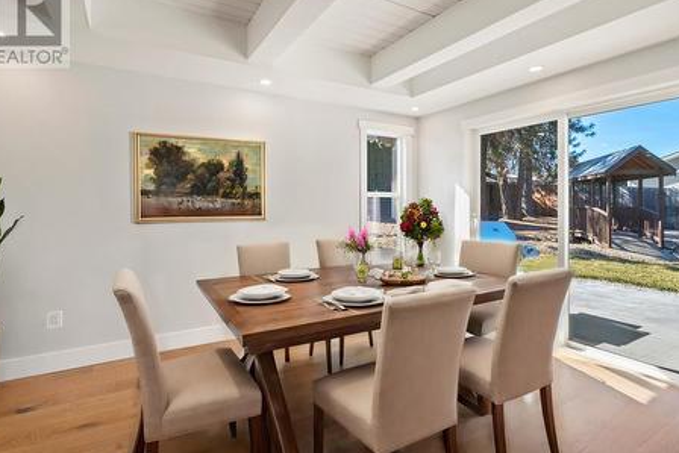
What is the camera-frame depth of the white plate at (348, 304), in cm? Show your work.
Edges: (322, 301), (382, 303)
Actual size parallel to the image plane: about 29.8 cm
Size in the image = sqrt((382 - 322)^2 + (303 - 301)^2) = 60 px
Focal length: about 390 px
Distance from the camera = focal length * actual size / size in the image = 390 * 29.8 / 60 = 193.7 cm
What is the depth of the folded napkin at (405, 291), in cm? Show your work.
Edges: (385, 293), (424, 289)
Actual size parallel to the image plane: about 22.2 cm
Size in the image = sqrt((424 - 385)^2 + (293 - 289)^2) = 39 px
Distance from the camera = focal length * actual size / size in the image = 390 * 22.2 / 39 = 222.0 cm
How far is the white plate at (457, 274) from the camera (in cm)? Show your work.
Edges: (433, 274), (475, 274)
Actual size parallel to the image plane: about 27.7 cm
Size in the image = 475 - 433 = 42 px
Distance from the camera = focal length * actual size / size in the image = 390 * 27.7 / 42 = 257.2 cm
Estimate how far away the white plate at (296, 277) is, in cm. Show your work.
Edges: (273, 276), (319, 276)
Actual size parallel to the image plane: about 29.4 cm
Size in the image = 319 - 273 = 46 px
Distance from the camera = focal length * actual size / size in the image = 390 * 29.4 / 46 = 249.3 cm
